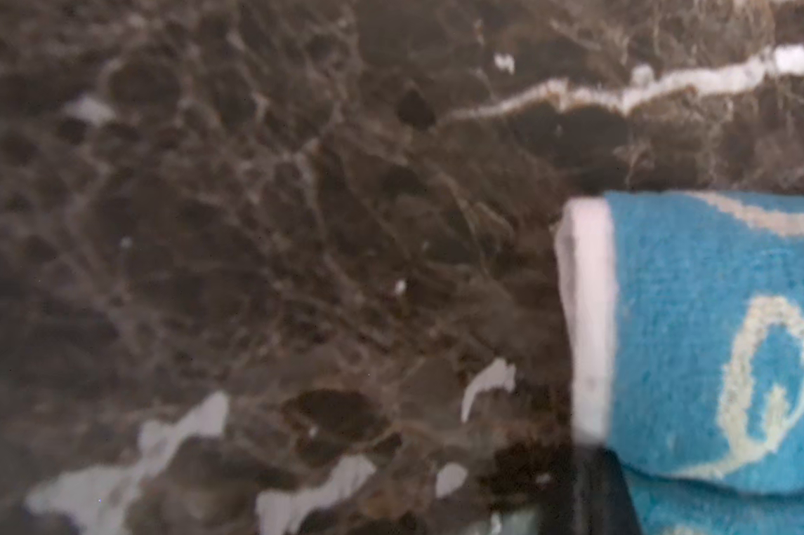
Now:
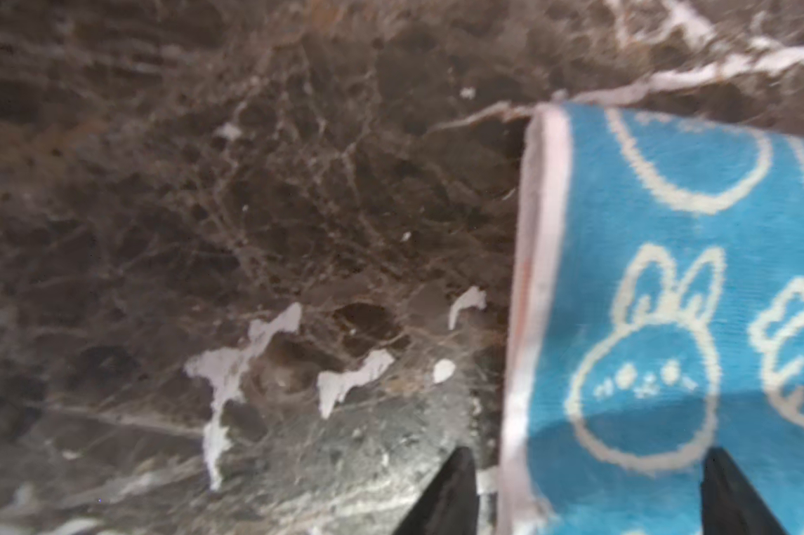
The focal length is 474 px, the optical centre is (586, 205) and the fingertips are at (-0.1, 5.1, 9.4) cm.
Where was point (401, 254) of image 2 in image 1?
[390, 314]
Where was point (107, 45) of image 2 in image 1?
out of view
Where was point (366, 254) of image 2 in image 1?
[335, 315]
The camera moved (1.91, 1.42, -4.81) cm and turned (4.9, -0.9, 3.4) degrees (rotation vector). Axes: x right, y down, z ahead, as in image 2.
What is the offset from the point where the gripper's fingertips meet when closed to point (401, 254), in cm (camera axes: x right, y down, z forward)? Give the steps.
Same point in image 1: (390, 314)
Lens distortion: small
With the camera's turn undone = (390, 314) rotated by (-4.9, 0.9, -3.4) degrees = (402, 368)
Parallax in y = 368 − 254 = 114 px
Pixels from centre = 368 − 205 = 163 px
Depth = (focal length × move down − pixels from centre × move ahead) / parallax = (474 × 1.42 − 163 × (-4.81)) / 114 = (673.08 − (-784.03)) / 114 = 1457.11 / 114 = 12.8 cm
Right of the camera = (x − centre x) × depth / focal length = (401 − 586) × 12.8 / 474 = -5.0 cm
Down from the camera = (y − centre y) × depth / focal length = (254 − 205) × 12.8 / 474 = 1.3 cm
Offset = (right, down, depth) − fingertips = (-5.0, 1.3, 12.8) − (-0.1, 5.1, 9.4) = (-4.9, -3.8, 3.4) cm
Between the fingers? no
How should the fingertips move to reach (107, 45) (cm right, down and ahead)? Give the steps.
Same point in image 1: out of view, so can't triangulate
Depth by eye ≈ 10.6 cm
Right of the camera ≈ -10.7 cm
Down from the camera ≈ -3.4 cm
Offset = (right, down, depth) − fingertips = (-10.7, -3.4, 10.6) − (-0.1, 5.1, 9.4) = (-10.6, -8.5, 1.2) cm
Between the fingers? no
